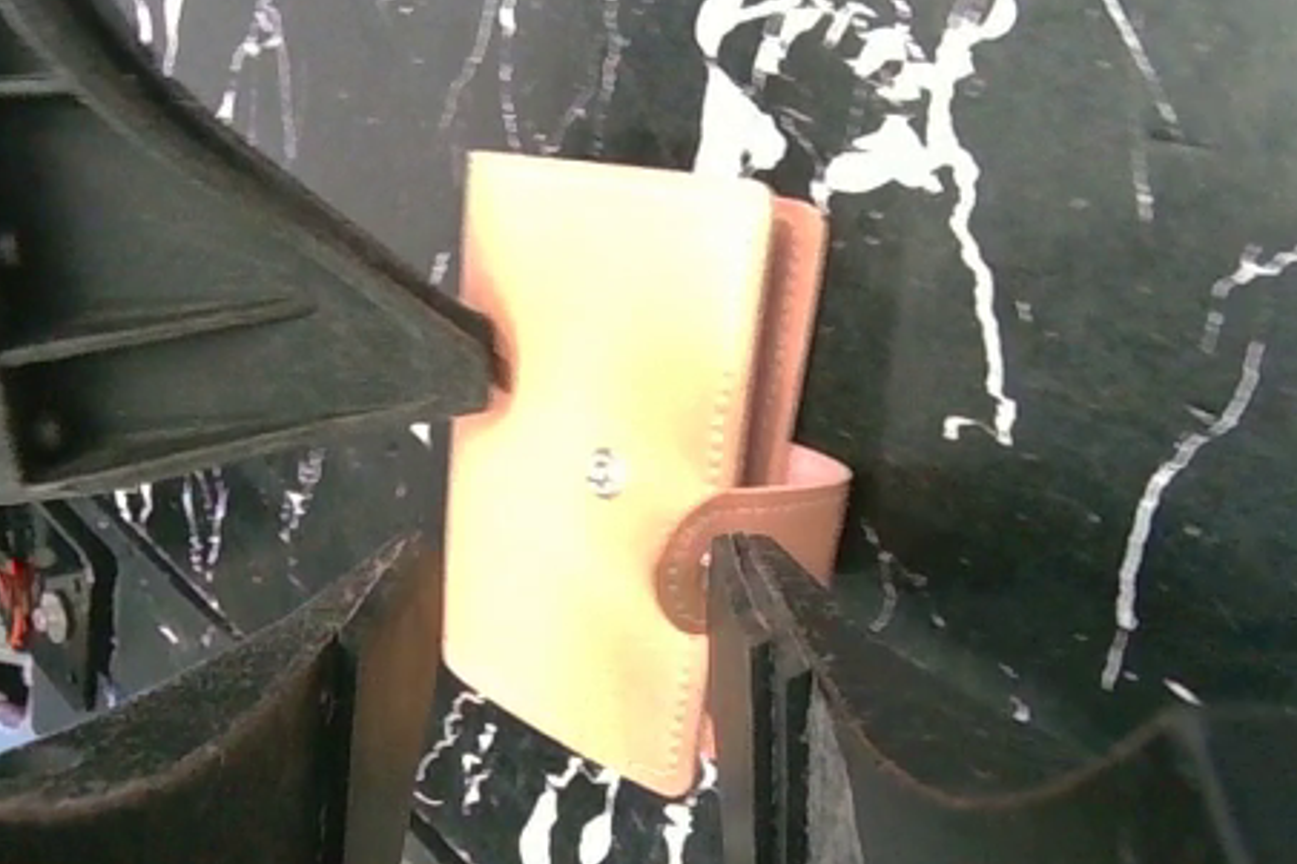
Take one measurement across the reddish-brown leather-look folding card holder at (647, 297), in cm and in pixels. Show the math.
Physical size ≈ 10.5 cm
Edges: (631, 780), (667, 172)
Apparent size = √((667 - 631)² + (780 - 172)²) = 609 px
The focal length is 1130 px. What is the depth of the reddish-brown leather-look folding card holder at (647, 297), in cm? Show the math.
Distance = focal length · physical size / apparent size = 1130 · 10.5 / 609 = 19.5 cm
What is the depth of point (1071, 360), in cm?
16.2
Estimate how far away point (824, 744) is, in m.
0.079
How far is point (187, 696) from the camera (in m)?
0.091
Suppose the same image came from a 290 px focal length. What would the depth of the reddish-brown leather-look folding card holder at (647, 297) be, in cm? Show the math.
Distance = focal length · physical size / apparent size = 290 · 10.5 / 609 = 5.0 cm
